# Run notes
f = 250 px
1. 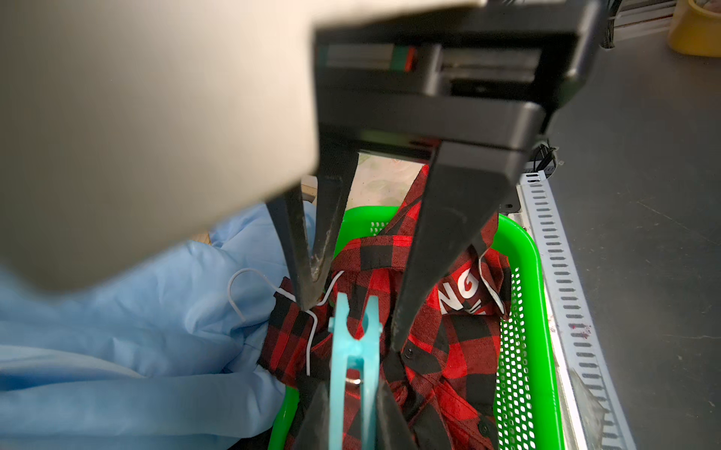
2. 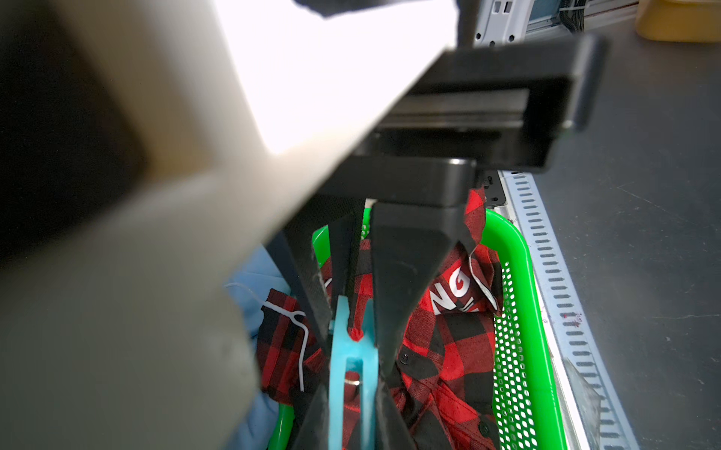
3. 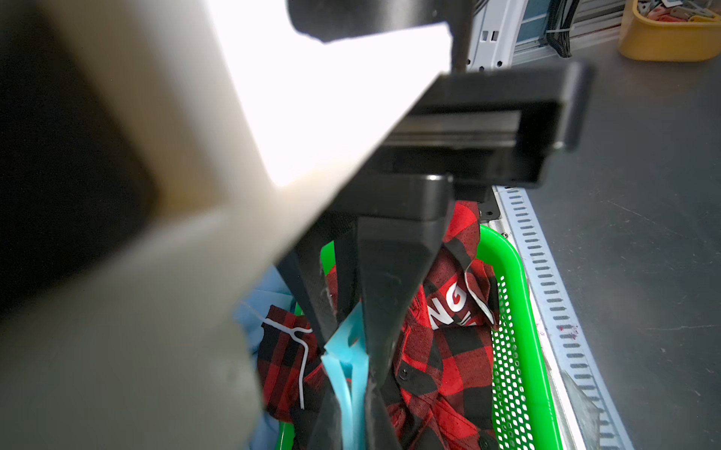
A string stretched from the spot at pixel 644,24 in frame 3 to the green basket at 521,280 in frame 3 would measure 0.542 m.
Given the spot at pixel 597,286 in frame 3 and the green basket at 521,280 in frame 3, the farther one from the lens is the spot at pixel 597,286 in frame 3.
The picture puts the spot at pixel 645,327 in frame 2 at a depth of 0.302 m.
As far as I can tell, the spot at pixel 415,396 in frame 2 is 0.235 m from the camera.
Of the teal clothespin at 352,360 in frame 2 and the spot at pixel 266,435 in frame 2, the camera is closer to the teal clothespin at 352,360 in frame 2.
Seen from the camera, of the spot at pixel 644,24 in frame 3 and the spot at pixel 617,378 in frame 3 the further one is the spot at pixel 644,24 in frame 3.
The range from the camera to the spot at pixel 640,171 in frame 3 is 0.389 m.
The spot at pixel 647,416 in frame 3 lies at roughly 0.274 m from the camera.
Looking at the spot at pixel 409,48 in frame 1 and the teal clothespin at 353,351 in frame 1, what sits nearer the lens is the spot at pixel 409,48 in frame 1.
